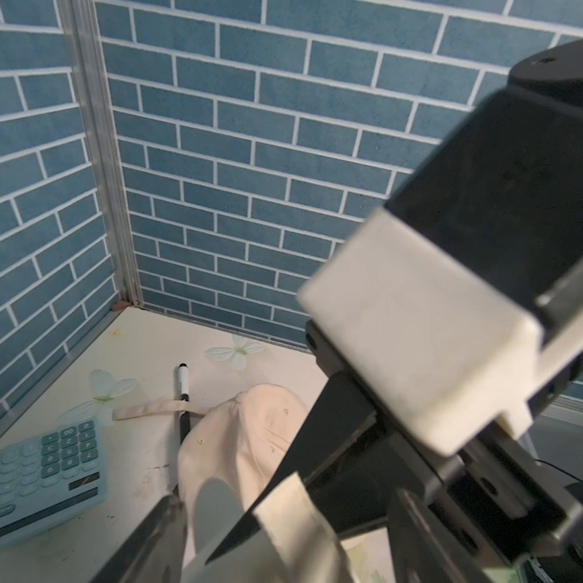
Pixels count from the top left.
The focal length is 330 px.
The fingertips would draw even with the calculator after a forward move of 20.5 cm.
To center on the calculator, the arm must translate left.
